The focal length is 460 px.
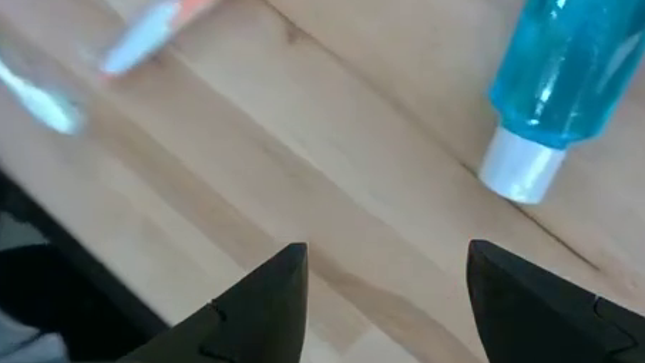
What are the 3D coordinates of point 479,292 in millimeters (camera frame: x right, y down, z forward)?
(37, 26, 106)

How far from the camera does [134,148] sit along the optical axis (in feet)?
0.821

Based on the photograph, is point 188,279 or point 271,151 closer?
point 271,151

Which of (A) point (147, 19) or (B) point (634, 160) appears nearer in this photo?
(B) point (634, 160)

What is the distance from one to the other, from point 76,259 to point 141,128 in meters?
0.117

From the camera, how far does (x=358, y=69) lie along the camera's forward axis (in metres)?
0.179

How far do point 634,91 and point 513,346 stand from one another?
0.326ft

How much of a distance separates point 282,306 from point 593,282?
0.132 metres

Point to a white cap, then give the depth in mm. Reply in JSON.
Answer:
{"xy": [521, 167], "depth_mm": 143}

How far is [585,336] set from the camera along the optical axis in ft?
0.209

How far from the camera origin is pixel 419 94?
0.561 ft

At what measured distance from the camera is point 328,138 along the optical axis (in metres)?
0.194

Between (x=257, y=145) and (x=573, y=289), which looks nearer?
(x=573, y=289)

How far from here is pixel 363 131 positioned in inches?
7.31

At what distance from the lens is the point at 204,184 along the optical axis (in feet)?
0.767

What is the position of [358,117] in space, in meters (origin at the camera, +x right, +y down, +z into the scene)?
(0.014, -0.025, 0.185)

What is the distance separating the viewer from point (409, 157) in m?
0.179

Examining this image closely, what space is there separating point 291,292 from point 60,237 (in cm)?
27.1
